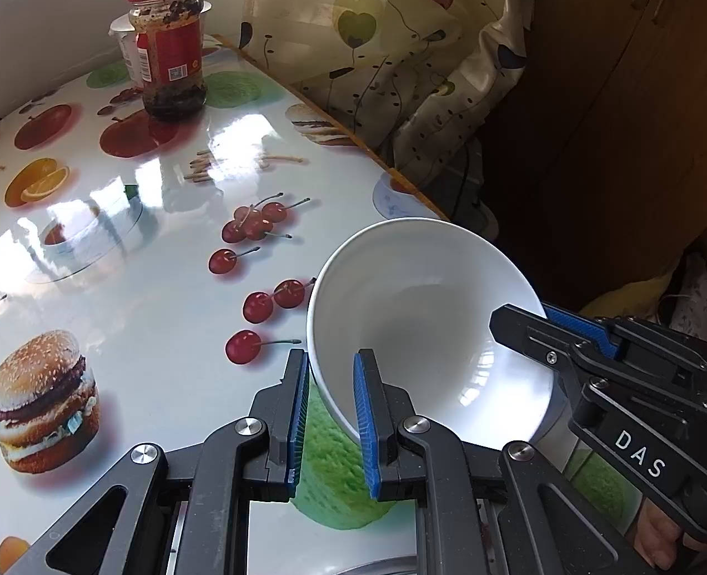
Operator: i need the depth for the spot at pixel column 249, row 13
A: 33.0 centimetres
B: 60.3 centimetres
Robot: A
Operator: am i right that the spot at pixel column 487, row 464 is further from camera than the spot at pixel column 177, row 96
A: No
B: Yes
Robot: A
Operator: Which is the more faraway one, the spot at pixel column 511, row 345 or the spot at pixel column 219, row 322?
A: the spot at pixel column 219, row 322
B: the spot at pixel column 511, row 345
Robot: A
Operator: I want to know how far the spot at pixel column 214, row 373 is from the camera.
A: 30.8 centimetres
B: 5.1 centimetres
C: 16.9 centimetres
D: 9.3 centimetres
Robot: C
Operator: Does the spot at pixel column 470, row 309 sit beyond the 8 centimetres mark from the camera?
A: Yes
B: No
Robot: A
